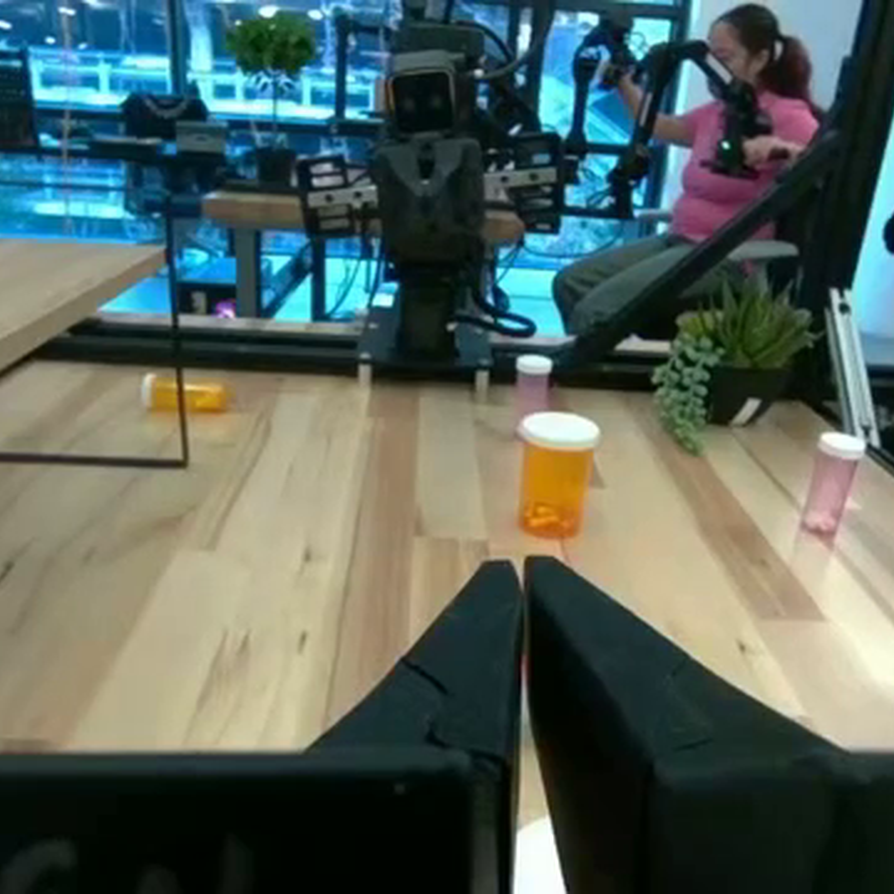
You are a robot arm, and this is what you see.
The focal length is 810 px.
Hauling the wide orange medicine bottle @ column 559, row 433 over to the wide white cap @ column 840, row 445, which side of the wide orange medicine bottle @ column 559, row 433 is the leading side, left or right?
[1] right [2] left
[1]
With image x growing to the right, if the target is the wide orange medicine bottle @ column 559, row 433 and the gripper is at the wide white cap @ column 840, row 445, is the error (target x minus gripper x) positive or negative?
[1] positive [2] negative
[2]
